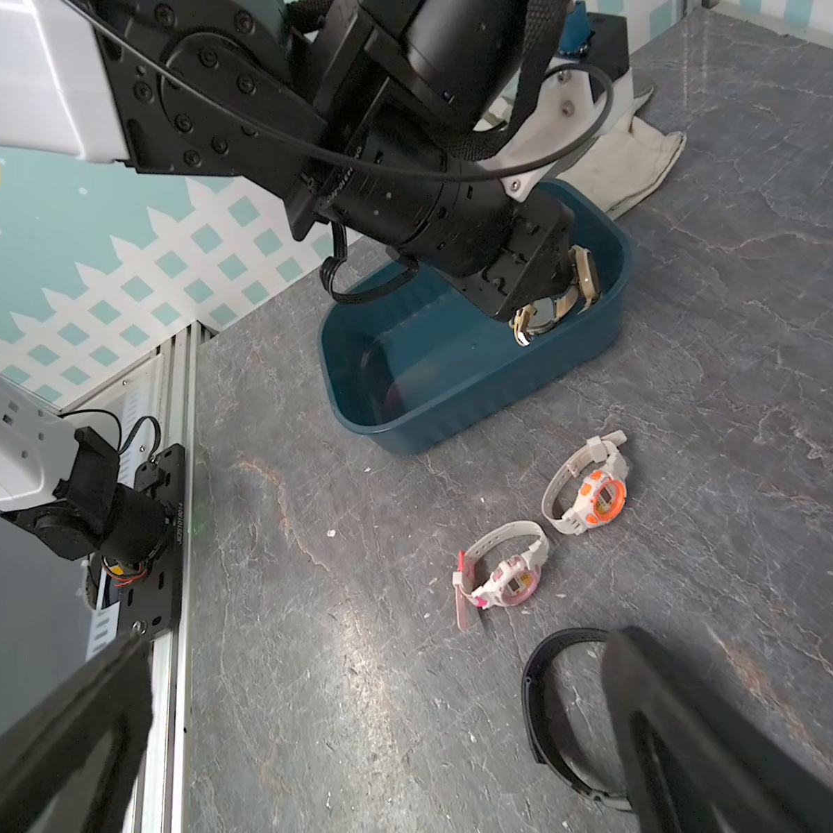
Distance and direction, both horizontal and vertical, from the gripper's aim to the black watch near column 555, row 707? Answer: Right by 103 mm, down by 178 mm
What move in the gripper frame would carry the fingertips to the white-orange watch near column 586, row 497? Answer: Right by 128 mm, down by 88 mm, forward by 170 mm
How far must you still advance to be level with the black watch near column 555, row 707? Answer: Approximately 105 mm
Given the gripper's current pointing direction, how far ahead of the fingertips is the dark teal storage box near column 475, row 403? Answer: Approximately 252 mm
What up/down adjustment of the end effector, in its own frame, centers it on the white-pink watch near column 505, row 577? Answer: Down by 127 mm
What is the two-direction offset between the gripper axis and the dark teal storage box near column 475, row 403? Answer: Right by 73 mm, down by 69 mm
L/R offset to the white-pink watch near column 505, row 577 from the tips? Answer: Right by 77 mm
